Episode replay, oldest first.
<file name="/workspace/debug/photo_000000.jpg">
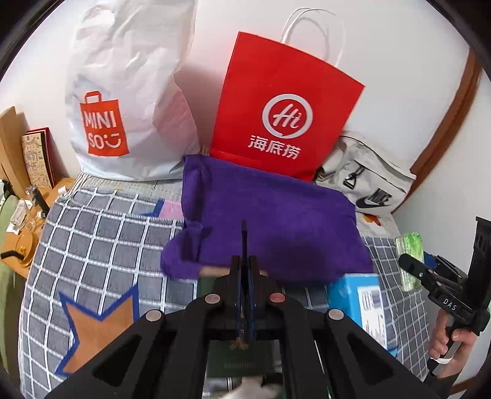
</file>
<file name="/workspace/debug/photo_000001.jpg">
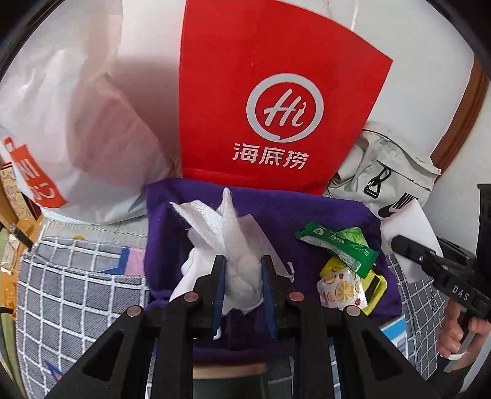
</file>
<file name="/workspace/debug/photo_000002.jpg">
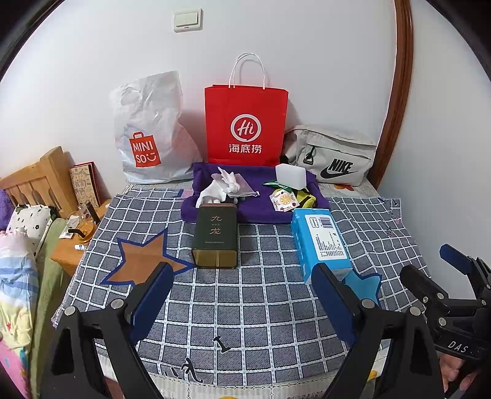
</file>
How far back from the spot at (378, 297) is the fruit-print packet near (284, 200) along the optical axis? 180 millimetres
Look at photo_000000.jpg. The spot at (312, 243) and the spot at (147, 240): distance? 278 millimetres
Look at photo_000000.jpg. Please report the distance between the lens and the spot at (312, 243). 327 millimetres
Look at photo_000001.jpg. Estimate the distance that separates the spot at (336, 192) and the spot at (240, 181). 198 millimetres
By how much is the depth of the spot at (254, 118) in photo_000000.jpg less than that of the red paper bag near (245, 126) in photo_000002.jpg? 207 millimetres
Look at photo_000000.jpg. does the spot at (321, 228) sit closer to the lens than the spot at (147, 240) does no
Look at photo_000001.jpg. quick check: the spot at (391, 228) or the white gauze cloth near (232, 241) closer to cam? the white gauze cloth near (232, 241)
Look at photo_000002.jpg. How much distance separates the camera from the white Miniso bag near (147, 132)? 398 millimetres
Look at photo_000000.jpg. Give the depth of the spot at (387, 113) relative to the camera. 353 millimetres
